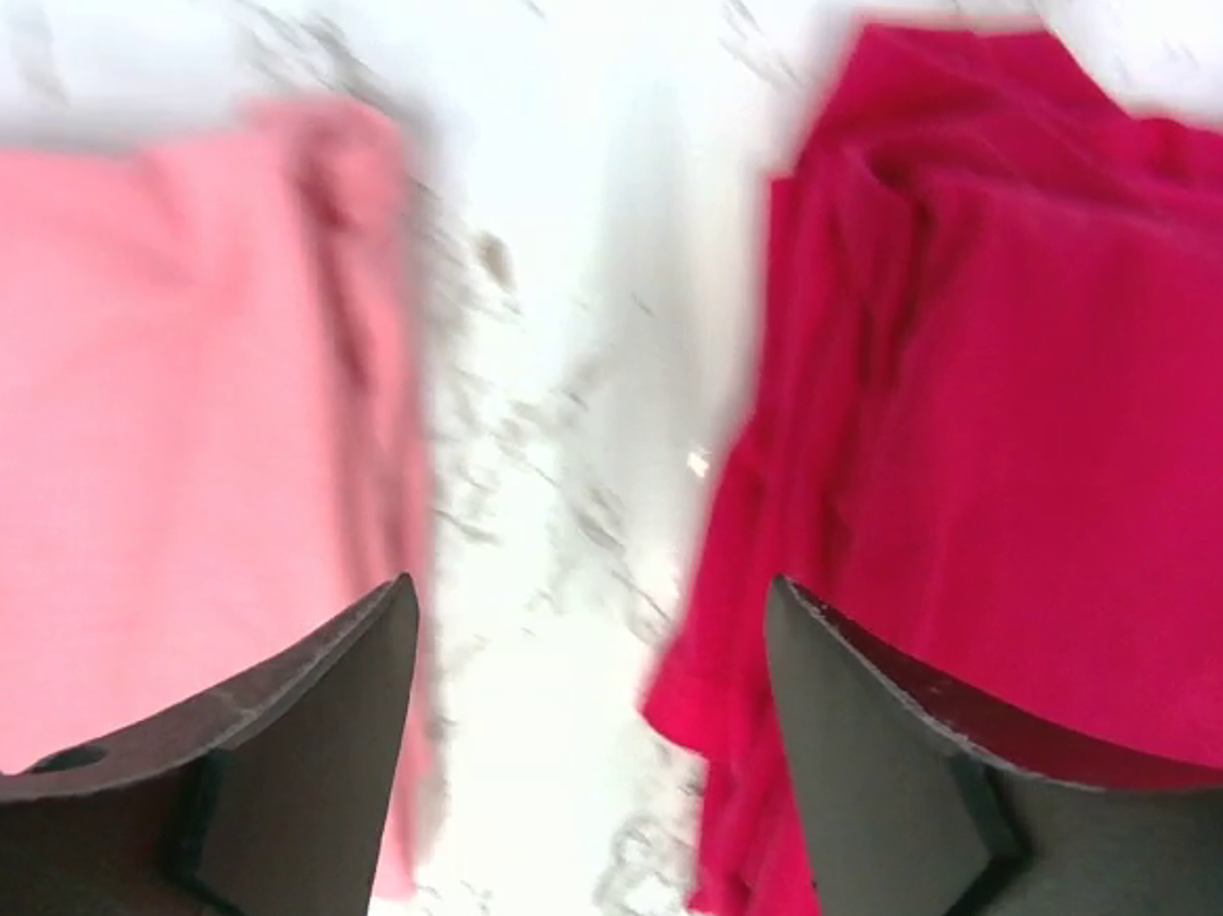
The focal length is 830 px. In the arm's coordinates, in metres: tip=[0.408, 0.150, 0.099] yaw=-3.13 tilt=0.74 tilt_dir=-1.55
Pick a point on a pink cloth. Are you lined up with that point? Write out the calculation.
Pink cloth: at (179, 454)
Spot straight below the gripper: (594, 523)
Error right in the picture: about -0.101 m
Error up in the picture: about 0.023 m
Picture right, in the arm's axes = (cos(yaw), sin(yaw)) = (cos(-3.13), sin(-3.13)) = (-1.000, -0.012)
Picture up, in the arm's axes = (-sin(yaw), cos(yaw)) = (0.012, -1.000)
Move = error right * picture right + error up * picture up = -0.101 * (-1.000, -0.012) + 0.023 * (0.012, -1.000) = (0.101, -0.022) m
Goal = tip + move = (0.408, 0.150) + (0.101, -0.022) = (0.509, 0.128) m
Length of the move = sqrt(0.101^2 + (-0.022)^2) = 0.103 m
Lined up (within 0.02 m)? 0.103 >= 0.02, so no
